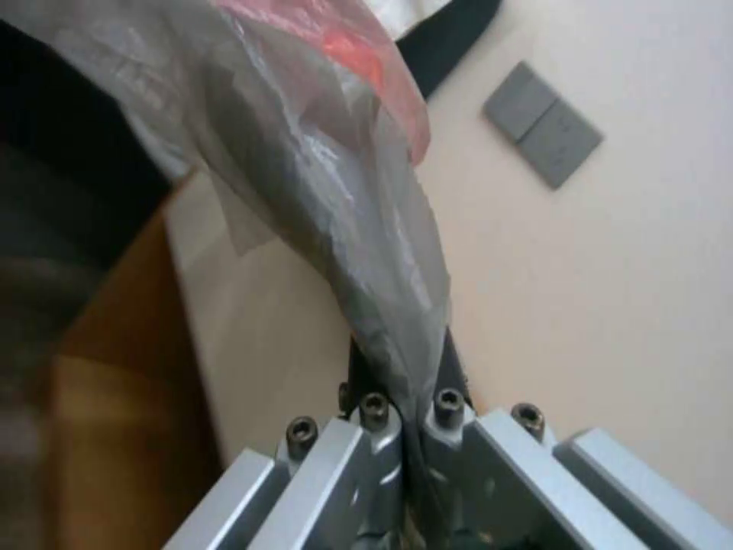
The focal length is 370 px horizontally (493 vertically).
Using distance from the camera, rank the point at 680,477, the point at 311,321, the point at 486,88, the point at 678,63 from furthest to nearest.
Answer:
the point at 486,88
the point at 678,63
the point at 680,477
the point at 311,321

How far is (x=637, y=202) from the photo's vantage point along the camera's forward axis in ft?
1.694

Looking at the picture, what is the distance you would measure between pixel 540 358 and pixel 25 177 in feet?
2.306

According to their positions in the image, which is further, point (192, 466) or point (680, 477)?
point (192, 466)

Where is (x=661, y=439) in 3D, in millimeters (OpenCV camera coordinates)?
(355, 147, 443)

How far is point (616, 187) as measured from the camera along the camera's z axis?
53.4 cm

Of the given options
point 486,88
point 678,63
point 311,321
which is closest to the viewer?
point 311,321

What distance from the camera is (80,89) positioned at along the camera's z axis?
401 mm

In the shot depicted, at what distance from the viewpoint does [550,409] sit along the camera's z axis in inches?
19.94

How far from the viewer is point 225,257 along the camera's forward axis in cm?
38.0

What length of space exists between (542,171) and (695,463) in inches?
13.63

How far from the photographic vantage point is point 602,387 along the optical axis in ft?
1.593

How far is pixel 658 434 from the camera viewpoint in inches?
17.57

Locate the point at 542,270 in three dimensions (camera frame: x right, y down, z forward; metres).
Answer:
(0.264, -0.007, 0.559)

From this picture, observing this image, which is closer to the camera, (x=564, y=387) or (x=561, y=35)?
(x=564, y=387)

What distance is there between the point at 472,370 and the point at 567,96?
367mm

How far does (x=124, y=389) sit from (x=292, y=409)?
1.221 ft

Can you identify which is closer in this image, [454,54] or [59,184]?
[59,184]

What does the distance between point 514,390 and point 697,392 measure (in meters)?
0.206

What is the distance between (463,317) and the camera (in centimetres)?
60.0

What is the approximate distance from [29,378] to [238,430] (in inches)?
14.78

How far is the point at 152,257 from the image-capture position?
0.460m

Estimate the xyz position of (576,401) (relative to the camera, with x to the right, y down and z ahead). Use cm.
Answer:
(28.1, 12.5, 49.5)
